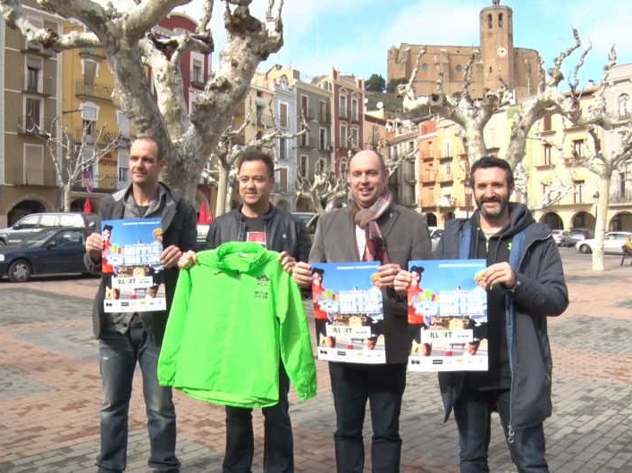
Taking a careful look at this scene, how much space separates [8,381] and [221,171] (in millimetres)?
13410

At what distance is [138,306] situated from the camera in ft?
11.8

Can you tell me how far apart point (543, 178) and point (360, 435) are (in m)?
54.5

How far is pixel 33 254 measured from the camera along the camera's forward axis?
17.1 m

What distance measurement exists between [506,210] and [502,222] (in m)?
0.07

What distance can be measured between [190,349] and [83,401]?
9.98ft

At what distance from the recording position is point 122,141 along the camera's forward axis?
4138 cm

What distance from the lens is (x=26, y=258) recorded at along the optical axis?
55.6ft

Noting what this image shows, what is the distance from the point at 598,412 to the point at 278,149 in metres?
49.4

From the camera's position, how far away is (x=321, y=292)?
3.35 metres

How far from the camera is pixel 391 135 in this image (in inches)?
2996

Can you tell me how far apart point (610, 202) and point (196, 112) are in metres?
47.9

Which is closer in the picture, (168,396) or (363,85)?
(168,396)

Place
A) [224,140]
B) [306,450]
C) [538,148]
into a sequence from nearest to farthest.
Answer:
[306,450], [224,140], [538,148]

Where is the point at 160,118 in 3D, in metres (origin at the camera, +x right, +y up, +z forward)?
(-1.87, 1.42, 7.51)

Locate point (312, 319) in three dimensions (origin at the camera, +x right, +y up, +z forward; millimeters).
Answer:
(-64, -1459, 11055)

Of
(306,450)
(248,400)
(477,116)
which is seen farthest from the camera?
(477,116)

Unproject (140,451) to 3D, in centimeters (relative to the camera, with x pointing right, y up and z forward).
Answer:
(-129, -158, 459)

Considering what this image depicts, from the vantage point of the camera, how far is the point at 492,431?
17.0ft

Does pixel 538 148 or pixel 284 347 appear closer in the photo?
pixel 284 347

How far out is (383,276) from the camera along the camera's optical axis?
322 cm

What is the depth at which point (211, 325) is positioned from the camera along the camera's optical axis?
346 centimetres
